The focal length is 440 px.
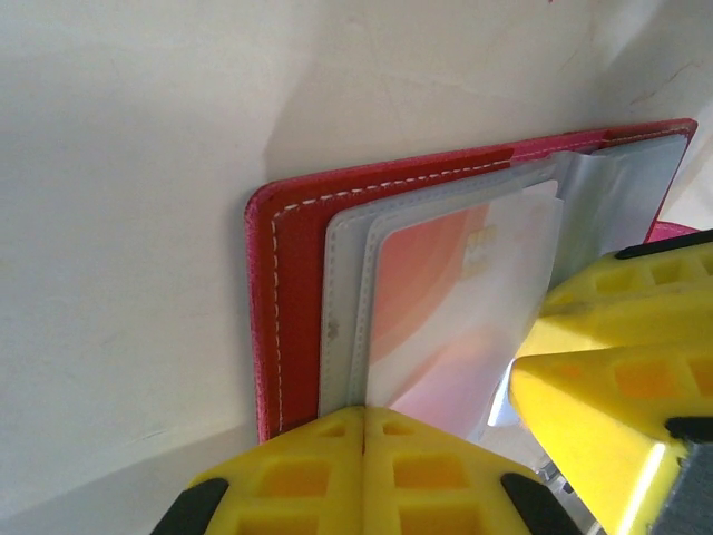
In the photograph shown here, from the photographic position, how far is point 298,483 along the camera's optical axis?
0.071 m

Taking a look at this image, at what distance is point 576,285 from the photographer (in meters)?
0.122

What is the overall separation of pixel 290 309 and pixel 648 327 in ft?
0.294

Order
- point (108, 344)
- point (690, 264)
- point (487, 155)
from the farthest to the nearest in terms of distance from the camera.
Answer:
1. point (690, 264)
2. point (487, 155)
3. point (108, 344)

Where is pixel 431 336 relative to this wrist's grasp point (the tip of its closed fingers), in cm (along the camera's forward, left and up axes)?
(0.1, -1.5, 2.0)

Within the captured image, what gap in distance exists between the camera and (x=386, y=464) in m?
0.067

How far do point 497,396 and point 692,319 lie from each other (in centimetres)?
5.8

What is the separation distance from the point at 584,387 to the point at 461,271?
0.036 meters

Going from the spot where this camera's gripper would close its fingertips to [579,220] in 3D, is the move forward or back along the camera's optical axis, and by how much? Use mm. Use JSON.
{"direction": "forward", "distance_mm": 27}

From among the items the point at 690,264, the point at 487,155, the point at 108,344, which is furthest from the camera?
the point at 690,264

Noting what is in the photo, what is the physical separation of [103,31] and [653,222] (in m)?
0.181

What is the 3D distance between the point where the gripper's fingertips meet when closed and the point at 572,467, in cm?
4.8

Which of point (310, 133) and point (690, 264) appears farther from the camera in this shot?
point (690, 264)

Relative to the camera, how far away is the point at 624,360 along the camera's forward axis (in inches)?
3.63

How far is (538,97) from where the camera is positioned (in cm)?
9.2

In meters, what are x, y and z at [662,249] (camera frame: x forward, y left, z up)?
(0.118, -0.083, 0.005)

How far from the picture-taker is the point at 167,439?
0.236ft

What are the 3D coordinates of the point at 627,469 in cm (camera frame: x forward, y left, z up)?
(8.2, -5.1, -3.8)

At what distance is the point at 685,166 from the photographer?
172mm

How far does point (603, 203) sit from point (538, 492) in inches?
3.69

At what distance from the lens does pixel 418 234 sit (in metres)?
0.077

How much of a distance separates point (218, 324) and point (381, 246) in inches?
1.13

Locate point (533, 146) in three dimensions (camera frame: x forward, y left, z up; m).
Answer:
(0.094, -0.038, 0.026)

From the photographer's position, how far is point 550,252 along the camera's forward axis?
11.5 cm

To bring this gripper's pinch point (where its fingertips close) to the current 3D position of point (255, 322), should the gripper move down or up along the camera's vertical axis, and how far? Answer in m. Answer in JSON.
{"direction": "up", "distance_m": 0.026}

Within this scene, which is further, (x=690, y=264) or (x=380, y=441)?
(x=690, y=264)

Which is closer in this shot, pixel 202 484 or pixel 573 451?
pixel 202 484
